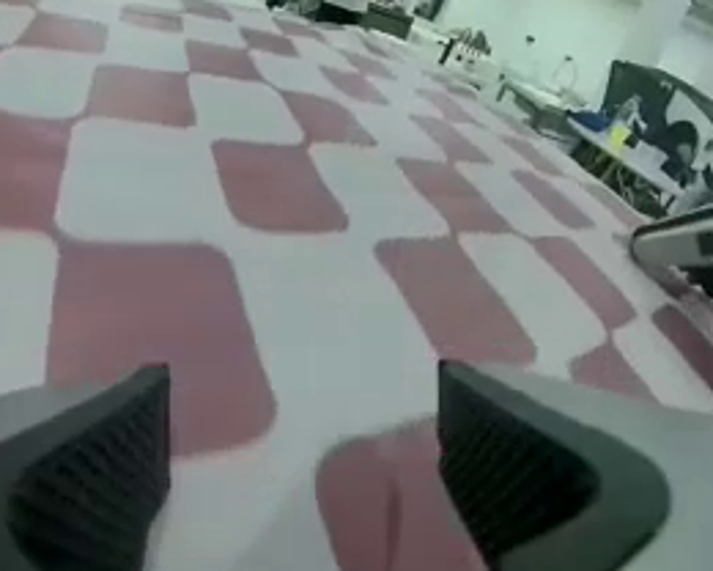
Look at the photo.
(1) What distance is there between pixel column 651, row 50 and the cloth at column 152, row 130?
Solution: About 140.0 in.
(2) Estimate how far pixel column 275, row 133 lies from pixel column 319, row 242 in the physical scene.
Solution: About 4.3 in.
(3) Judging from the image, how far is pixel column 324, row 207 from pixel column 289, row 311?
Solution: About 3.1 in.
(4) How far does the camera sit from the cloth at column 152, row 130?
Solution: About 8.3 in.
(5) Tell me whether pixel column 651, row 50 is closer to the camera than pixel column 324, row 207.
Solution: No.
